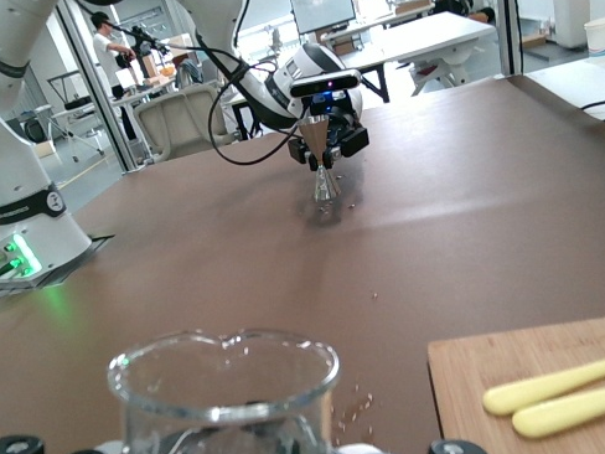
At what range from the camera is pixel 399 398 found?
1.296 feet

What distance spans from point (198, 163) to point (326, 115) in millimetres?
713

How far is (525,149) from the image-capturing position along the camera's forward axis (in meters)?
0.812

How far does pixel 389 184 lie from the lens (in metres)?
0.833

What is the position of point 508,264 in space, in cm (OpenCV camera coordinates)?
(22.3, 4.1, 52.7)

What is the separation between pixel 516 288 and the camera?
487mm

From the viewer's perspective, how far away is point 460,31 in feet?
7.979

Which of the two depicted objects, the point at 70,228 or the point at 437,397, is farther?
the point at 70,228

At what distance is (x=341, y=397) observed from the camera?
413 mm

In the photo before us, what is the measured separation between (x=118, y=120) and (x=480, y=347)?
1.418 meters

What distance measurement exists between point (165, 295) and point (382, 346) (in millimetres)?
353

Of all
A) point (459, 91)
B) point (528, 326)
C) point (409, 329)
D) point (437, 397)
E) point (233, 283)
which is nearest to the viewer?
point (437, 397)

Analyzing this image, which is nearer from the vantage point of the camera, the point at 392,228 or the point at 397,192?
the point at 392,228

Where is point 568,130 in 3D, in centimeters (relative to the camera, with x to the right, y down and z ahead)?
(44.8, -16.2, 83.2)

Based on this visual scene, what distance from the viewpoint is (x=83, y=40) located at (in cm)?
140.6

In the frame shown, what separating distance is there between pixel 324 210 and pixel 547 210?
1.096 ft

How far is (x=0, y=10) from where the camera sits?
0.709 metres

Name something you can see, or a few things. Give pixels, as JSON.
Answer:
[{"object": "beaker", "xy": [222, 433]}]
